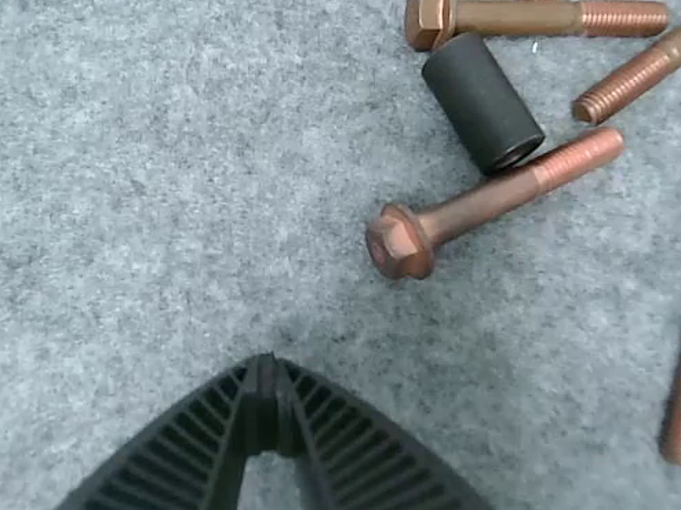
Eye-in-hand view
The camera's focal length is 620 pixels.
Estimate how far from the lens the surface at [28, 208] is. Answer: Approx. 16.1 cm
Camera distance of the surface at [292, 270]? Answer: Approx. 16.1 cm
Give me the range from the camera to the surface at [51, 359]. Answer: Approx. 15.0 cm
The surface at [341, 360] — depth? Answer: Approx. 15.5 cm
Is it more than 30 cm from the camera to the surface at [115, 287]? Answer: No
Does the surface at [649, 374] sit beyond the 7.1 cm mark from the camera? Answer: Yes
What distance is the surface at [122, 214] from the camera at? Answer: Approx. 16.2 cm
